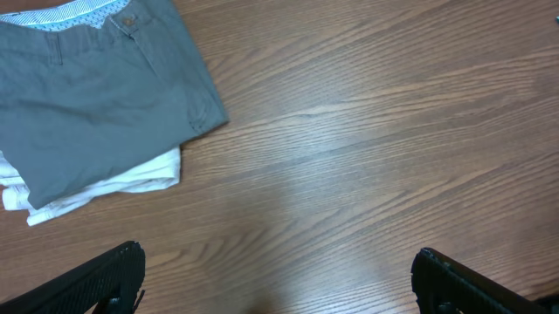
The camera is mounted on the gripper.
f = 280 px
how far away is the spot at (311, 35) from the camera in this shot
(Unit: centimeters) It's 46.5 centimeters away.
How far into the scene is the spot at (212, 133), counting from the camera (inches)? I'd estimate 17.8 inches.
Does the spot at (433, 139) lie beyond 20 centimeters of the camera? yep
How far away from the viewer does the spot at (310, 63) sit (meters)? The camera is 0.461 meters from the spot at (310, 63).
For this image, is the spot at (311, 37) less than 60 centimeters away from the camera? yep
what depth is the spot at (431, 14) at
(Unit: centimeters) 46.6 centimeters from the camera.
